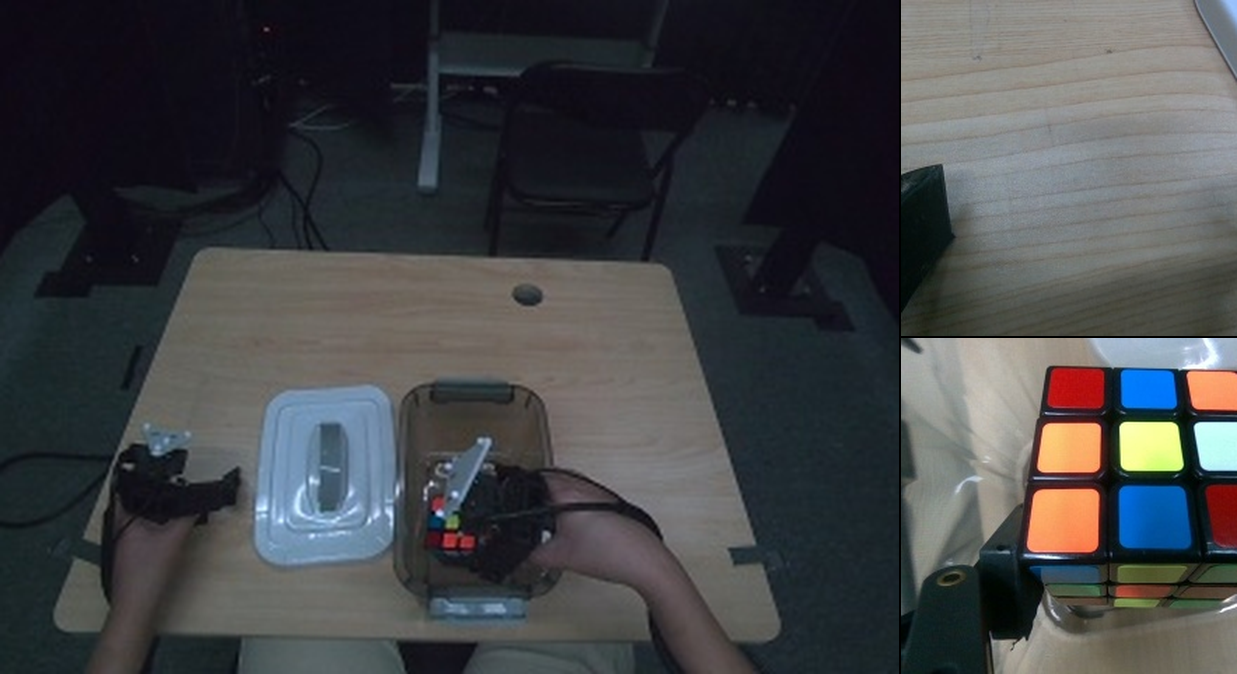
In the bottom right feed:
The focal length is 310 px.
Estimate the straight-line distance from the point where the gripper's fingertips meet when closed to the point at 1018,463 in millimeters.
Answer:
105

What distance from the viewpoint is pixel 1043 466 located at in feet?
0.250

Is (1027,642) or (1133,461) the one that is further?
(1027,642)

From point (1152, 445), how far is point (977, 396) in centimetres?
15.5

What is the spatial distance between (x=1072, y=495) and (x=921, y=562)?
169 millimetres

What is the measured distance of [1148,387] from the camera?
8.4 centimetres

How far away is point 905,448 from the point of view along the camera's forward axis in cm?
20.6

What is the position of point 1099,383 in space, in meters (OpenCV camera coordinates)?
(0.009, -0.035, 0.086)

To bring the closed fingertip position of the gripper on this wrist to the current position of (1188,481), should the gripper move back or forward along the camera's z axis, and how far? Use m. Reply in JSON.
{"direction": "back", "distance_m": 0.038}

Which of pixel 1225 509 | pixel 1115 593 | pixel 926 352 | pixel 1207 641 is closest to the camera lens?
pixel 1225 509

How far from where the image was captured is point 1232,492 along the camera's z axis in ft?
0.218

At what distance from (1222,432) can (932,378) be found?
0.190 meters

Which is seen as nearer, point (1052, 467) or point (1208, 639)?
point (1052, 467)

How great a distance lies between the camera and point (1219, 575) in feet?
0.223

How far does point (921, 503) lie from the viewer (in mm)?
206

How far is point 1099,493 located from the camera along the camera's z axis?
0.233 ft

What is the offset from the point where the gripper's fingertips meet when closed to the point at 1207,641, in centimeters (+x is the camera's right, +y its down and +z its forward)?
(6.5, 8.0, 7.4)

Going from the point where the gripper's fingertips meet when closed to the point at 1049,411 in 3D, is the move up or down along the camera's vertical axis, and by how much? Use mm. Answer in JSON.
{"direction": "up", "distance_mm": 32}

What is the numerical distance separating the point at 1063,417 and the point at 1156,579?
49 millimetres

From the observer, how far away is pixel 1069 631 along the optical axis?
189mm

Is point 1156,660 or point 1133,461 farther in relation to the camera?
point 1156,660

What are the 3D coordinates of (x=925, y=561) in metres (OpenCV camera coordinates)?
(-0.090, 0.035, 0.206)

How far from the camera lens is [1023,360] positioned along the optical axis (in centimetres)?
19.6

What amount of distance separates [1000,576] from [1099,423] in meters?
0.045

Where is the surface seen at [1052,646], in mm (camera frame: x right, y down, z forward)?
(-9, 87, 189)

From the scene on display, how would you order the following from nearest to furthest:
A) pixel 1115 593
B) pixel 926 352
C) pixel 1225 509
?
pixel 1225 509 → pixel 1115 593 → pixel 926 352
